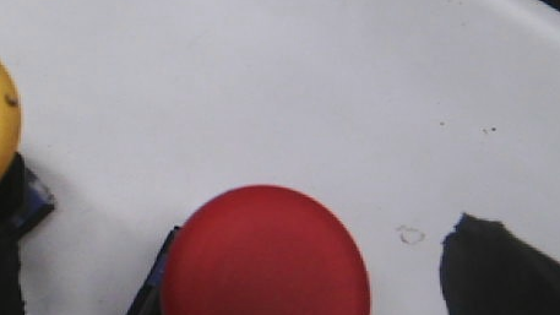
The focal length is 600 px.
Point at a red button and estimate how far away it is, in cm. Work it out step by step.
Pixel: (265, 291)
Endpoints: (161, 297), (369, 297)
Size in pixels = 369 - 161 = 208 px
Real size ≈ 3.7 cm
Depth = focal length · real size / size in pixels = 600 · 3.7 / 208 = 10.7 cm
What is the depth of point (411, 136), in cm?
20.7
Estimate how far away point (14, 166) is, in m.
0.14
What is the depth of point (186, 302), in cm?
10.1
